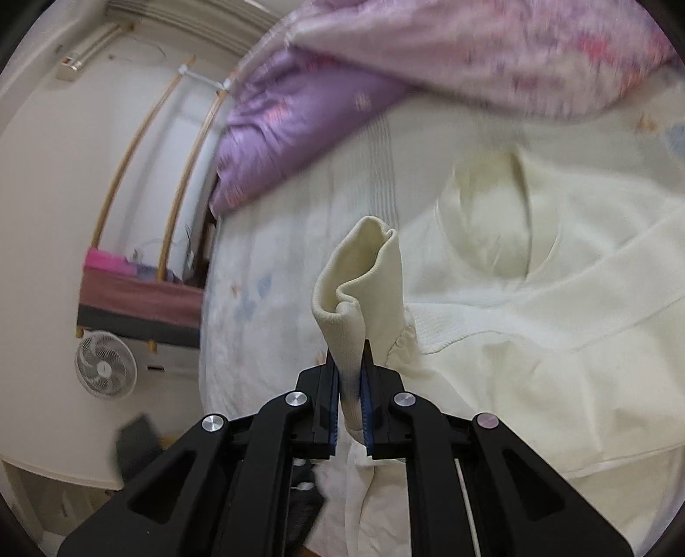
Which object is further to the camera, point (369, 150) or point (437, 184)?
point (369, 150)

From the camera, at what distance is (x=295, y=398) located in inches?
3.13

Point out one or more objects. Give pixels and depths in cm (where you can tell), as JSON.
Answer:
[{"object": "low bench", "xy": [140, 302], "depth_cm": 107.9}, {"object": "white fan", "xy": [105, 370]}, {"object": "sleeve", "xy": [362, 276]}]

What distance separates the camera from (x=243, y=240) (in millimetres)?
760

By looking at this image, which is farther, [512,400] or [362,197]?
[362,197]

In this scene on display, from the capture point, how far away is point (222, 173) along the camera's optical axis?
80.3 cm

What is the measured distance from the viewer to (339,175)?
52.2 cm

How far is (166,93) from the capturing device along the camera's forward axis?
4.564ft

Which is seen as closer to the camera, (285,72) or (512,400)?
(512,400)

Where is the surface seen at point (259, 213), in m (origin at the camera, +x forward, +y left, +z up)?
(0.726, 0.236, 0.185)

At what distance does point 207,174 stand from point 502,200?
2.030 m

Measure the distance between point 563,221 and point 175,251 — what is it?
195.2 centimetres

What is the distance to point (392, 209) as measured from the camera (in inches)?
16.23

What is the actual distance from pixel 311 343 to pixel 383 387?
1.317 feet

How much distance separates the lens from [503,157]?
29.0 cm

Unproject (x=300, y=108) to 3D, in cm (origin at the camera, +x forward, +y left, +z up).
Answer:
(54.4, 10.1, 40.7)

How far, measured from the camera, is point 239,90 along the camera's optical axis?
0.880 m

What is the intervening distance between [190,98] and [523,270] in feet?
8.204
